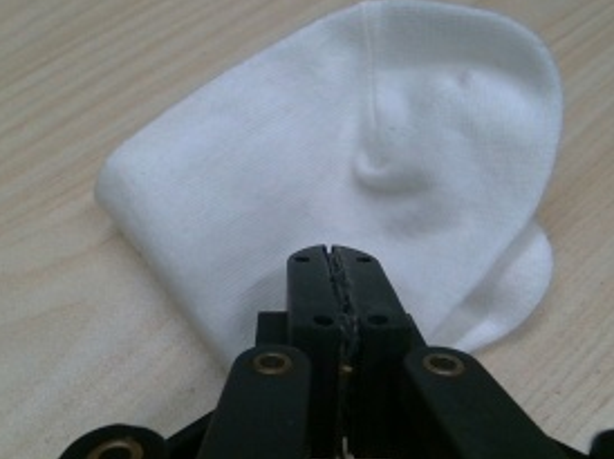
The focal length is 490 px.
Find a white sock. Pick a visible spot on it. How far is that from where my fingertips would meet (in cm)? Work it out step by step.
Where the fingertips would meet: pixel (328, 296), depth ≈ 11.4 cm
White sock: pixel (368, 142), depth ≈ 9.9 cm
Ahead = object depth − fingertip depth = 9.9 − 11.4 = -1.5 cm
Right of the fingertips ≈ 0.7 cm
Down from the fingertips ≈ -3.2 cm
Distance = √(ahead² + right² + down²) = √((-1.5)² + 0.7² + (-3.2)²) = 3.6 cm
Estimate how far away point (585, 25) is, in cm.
16.5
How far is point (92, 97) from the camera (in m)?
0.150
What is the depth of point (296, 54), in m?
0.100
